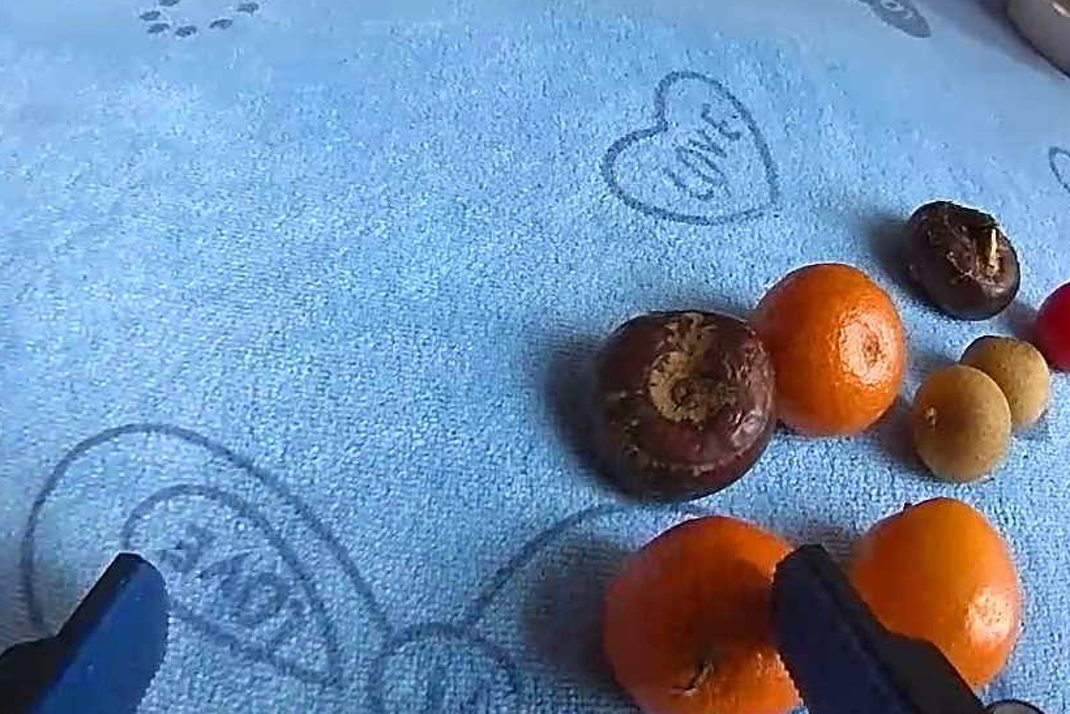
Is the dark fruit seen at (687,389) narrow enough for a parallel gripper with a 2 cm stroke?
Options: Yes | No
No
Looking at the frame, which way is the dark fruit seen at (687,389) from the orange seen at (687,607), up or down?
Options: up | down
up
